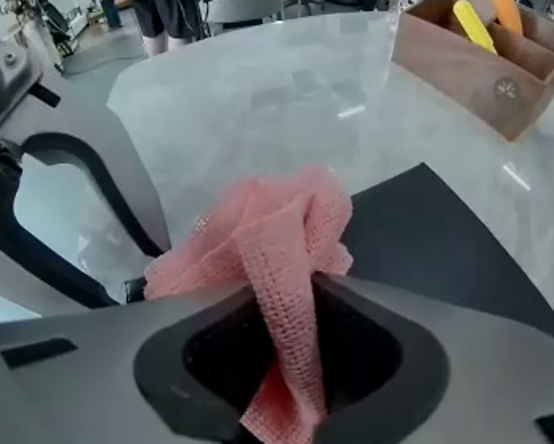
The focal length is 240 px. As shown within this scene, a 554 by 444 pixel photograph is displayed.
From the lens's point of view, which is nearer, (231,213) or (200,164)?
(231,213)

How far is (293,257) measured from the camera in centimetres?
9.1

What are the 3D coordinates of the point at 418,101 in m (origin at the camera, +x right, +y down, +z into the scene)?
(0.159, -0.126, 0.218)

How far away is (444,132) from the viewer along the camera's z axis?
19.4 centimetres

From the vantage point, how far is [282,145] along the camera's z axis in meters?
0.201

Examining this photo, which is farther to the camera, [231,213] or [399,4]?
[399,4]

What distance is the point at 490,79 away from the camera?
16.1 centimetres

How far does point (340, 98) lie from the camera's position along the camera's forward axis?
22.9 centimetres

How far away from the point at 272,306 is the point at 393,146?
0.173m

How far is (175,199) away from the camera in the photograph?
0.602 feet

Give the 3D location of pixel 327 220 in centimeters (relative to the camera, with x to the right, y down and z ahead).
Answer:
(2.4, 0.0, 11.7)

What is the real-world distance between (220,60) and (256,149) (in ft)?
0.686

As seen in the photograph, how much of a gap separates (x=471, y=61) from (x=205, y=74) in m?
0.328

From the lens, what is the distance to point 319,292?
0.097 m

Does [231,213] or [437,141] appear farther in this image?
[437,141]

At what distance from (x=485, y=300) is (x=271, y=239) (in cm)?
12.9

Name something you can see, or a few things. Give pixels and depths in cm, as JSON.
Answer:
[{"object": "brown wooden box", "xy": [487, 77], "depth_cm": 16.3}, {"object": "pink cloth", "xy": [261, 247], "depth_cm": 8.9}]

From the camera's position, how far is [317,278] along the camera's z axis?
0.337 feet
